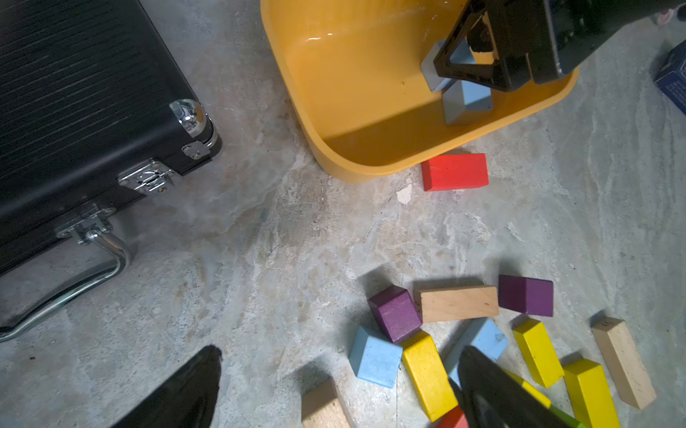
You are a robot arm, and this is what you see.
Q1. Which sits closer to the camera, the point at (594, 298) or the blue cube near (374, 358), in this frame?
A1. The nearer one is the blue cube near (374, 358).

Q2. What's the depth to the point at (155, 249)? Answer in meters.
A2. That's 0.194 m.

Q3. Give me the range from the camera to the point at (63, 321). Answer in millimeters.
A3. I'd estimate 179 mm.

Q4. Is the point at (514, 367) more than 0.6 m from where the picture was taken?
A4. no

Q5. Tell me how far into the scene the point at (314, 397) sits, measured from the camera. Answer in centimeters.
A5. The point at (314, 397) sits about 18.8 cm away.

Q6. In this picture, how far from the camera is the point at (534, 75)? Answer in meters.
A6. About 0.146 m from the camera.

